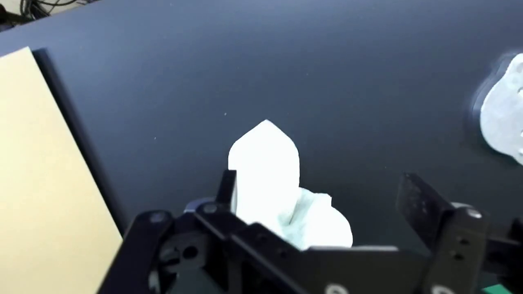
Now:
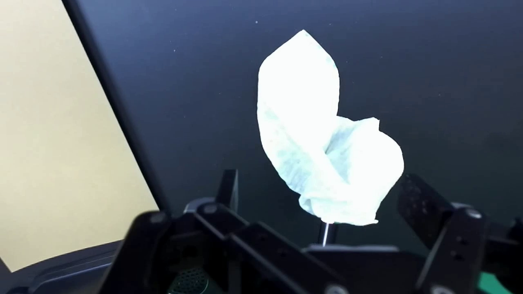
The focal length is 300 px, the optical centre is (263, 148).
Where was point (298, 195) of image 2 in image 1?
hidden
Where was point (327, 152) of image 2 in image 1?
[291, 222]
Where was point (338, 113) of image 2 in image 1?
[300, 185]
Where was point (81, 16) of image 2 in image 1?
[73, 112]
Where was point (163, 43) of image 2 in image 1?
[145, 132]
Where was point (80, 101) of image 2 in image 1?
[69, 183]
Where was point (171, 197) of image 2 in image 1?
hidden
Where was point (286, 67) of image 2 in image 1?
[252, 150]
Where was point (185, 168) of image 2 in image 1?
hidden
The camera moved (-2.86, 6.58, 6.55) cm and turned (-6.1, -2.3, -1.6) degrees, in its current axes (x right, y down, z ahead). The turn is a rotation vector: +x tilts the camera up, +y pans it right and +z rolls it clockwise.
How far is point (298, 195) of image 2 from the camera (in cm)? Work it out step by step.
In image 1: hidden, so can't triangulate
Estimated depth ≈ 50.8 cm
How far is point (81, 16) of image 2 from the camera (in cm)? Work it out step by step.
In image 1: (73, 112)
Lens distortion: small
Without the rotation = (73, 112) rotated by (6.1, 2.3, 1.6) degrees = (88, 75)
Disparity in y = 75 − 16 = 59 px
Pixels from centre = 75 − 148 = -73 px
Depth = (focal length × move down − pixels from centre × move ahead) / disparity = (300 × 6.58 − (-73) × 6.55) / 59 = (1974 − (-478.15)) / 59 = 2452.15 / 59 = 41.6 cm
